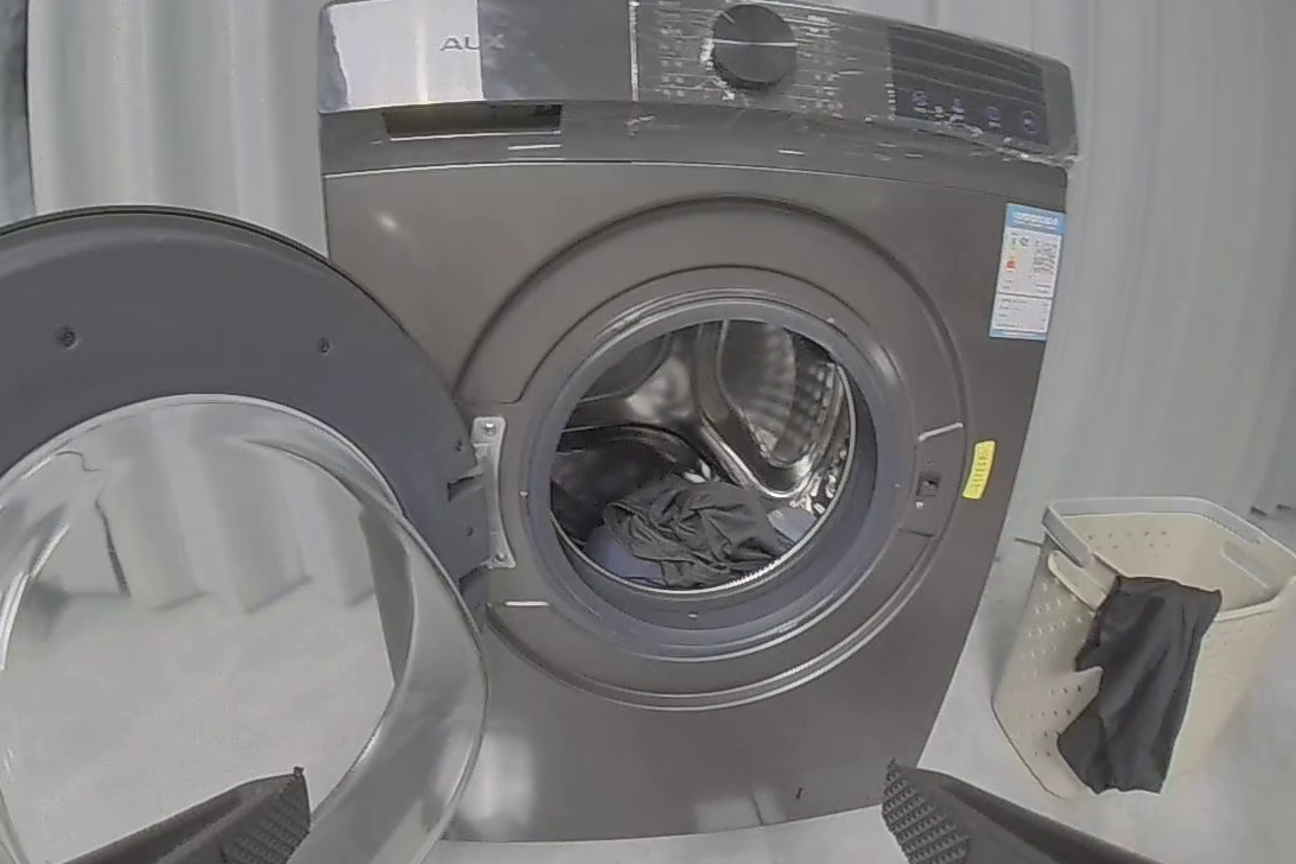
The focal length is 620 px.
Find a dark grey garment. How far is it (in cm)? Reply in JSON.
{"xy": [706, 531], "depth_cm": 68.0}
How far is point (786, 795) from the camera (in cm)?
66.0
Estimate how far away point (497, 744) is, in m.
0.597
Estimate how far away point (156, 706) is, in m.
0.837
